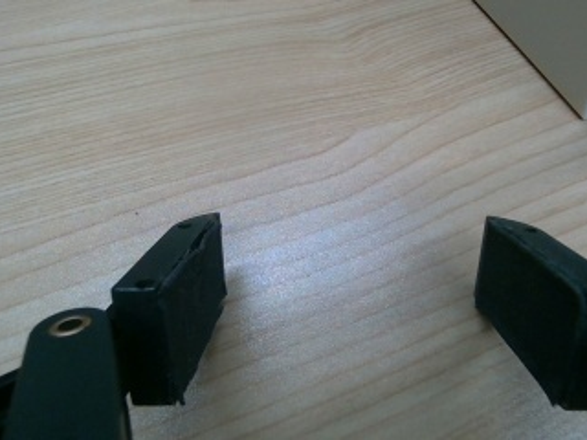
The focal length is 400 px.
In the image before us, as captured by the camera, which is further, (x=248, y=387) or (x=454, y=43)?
(x=454, y=43)

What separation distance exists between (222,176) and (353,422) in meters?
0.079

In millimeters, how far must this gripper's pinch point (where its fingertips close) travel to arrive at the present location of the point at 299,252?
13

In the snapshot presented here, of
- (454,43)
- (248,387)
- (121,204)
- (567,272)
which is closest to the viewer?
(567,272)

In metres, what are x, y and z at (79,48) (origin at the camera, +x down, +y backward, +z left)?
(-0.067, -0.159, 0.083)

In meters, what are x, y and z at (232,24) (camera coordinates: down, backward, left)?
(-0.080, -0.164, 0.025)

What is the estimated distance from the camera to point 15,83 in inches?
5.91

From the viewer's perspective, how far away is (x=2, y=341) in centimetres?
10.3

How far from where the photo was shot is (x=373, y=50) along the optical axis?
15.4cm

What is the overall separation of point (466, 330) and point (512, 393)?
0.017 metres

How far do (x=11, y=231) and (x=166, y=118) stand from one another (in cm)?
5.8

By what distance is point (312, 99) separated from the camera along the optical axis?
0.464 ft

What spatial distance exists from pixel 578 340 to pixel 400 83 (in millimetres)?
109

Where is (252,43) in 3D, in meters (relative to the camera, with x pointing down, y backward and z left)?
(-0.070, -0.157, 0.016)

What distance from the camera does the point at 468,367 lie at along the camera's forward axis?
0.315ft

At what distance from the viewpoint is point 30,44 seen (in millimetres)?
161

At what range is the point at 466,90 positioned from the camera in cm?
14.1

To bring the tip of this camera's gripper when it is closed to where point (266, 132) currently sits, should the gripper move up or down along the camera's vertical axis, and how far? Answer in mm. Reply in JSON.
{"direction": "up", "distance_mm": 37}

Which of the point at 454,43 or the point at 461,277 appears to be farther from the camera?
the point at 454,43

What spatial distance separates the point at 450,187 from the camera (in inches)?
4.78

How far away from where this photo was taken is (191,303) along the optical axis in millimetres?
76

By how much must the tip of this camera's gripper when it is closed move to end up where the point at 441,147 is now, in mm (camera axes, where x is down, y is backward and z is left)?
(-32, -16, -34)

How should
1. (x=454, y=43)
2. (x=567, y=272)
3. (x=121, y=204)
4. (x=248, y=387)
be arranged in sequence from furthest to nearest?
1. (x=454, y=43)
2. (x=121, y=204)
3. (x=248, y=387)
4. (x=567, y=272)

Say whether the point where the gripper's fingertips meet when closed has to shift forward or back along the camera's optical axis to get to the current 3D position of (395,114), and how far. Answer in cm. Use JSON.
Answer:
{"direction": "forward", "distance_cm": 2.4}

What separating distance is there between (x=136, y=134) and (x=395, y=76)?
0.094 m

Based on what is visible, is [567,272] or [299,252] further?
[299,252]

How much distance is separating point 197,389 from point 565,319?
79 mm
